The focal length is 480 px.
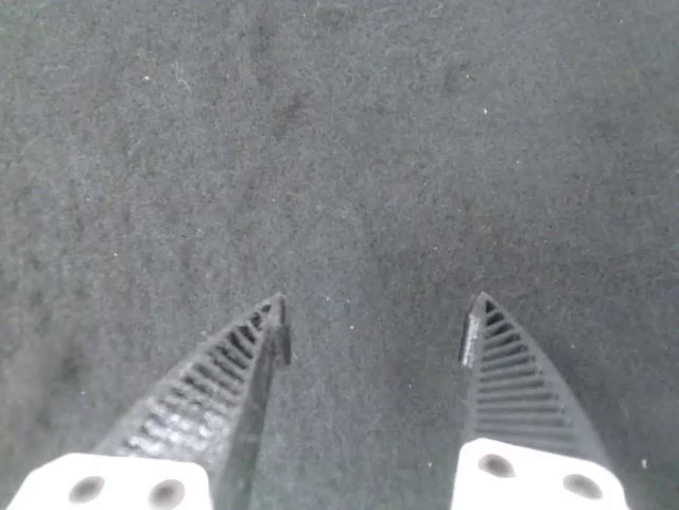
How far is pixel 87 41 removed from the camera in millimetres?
188

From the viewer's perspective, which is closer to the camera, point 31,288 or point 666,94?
point 666,94

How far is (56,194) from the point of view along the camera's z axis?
0.179 m

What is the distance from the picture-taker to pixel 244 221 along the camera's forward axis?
16.7 centimetres

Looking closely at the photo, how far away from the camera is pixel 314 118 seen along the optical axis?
0.554ft

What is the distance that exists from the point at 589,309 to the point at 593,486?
0.083m

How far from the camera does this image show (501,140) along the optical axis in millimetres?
158

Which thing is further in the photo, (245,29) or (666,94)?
(245,29)

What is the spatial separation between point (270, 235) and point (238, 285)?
0.020m

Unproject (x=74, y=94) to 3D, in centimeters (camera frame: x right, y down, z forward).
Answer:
(-9.9, -5.9, 18.5)

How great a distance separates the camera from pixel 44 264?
0.175 m

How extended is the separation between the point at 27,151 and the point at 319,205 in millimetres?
116

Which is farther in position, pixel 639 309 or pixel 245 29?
pixel 245 29

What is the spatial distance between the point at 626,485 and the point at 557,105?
116 mm

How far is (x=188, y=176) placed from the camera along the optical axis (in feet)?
0.566

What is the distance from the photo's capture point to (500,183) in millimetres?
156

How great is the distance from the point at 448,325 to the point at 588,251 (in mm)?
48

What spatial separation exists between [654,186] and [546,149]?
3.3 centimetres

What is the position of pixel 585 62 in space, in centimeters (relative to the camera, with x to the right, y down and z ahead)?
(8.2, -6.1, 15.8)

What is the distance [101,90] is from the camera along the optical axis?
0.602ft

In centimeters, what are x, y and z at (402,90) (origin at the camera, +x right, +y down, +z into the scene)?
(2.4, -5.4, 16.6)
